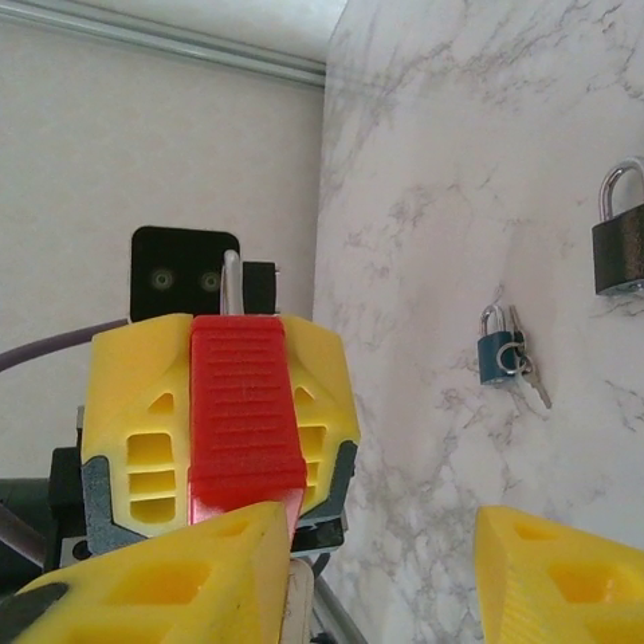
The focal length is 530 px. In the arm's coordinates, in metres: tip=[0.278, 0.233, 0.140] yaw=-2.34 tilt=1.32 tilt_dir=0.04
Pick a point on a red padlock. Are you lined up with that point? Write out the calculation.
Red padlock: at (234, 404)
Where the gripper would land if it went straight down: right of the picture
Offset right in the picture ≈ -0.012 m
Offset up in the picture ≈ 0.022 m
Picture right, in the arm's axes = (cos(yaw), sin(yaw)) = (cos(-2.34), sin(-2.34)) = (-0.696, -0.718)
Picture up, in the arm's axes = (-sin(yaw), cos(yaw)) = (0.718, -0.696)
Move = offset right · picture right + offset up · picture up = -0.012 · (-0.696, -0.718) + 0.022 · (0.718, -0.696) = (0.024, -0.007) m
New position = tip + move = (0.278, 0.233) + (0.024, -0.007) = (0.302, 0.226) m
Distance to move = √(0.024² + (-0.007)²) = 0.025 m
Lined up (within 0.02 m)? 0.025 ≥ 0.02, so no
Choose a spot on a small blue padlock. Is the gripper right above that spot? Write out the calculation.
Small blue padlock: at (498, 352)
Where the gripper would land if it went straight down: right of the picture
Offset right in the picture ≈ -0.134 m
Offset up in the picture ≈ 0.075 m
Picture right, in the arm's axes = (cos(yaw), sin(yaw)) = (cos(-2.34), sin(-2.34)) = (-0.696, -0.718)
Picture up, in the arm's axes = (-sin(yaw), cos(yaw)) = (0.718, -0.696)
Move = offset right · picture right + offset up · picture up = -0.134 · (-0.696, -0.718) + 0.075 · (0.718, -0.696) = (0.147, 0.044) m
New position = tip + move = (0.278, 0.233) + (0.147, 0.044) = (0.425, 0.277) m
Distance to move = √(0.147² + 0.044²) = 0.153 m
Lined up (within 0.02 m)? 0.153 ≥ 0.02, so no
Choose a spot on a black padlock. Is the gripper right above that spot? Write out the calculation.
Black padlock: at (636, 240)
Where the gripper would land if it went straight down: right of the picture
Offset right in the picture ≈ -0.037 m
Offset up in the picture ≈ 0.093 m
Picture right, in the arm's axes = (cos(yaw), sin(yaw)) = (cos(-2.34), sin(-2.34)) = (-0.696, -0.718)
Picture up, in the arm's axes = (-sin(yaw), cos(yaw)) = (0.718, -0.696)
Move = offset right · picture right + offset up · picture up = -0.037 · (-0.696, -0.718) + 0.093 · (0.718, -0.696) = (0.093, -0.038) m
New position = tip + move = (0.278, 0.233) + (0.093, -0.038) = (0.371, 0.195) m
Distance to move = √(0.093² + (-0.038)²) = 0.100 m
Lined up (within 0.02 m)? 0.100 ≥ 0.02, so no
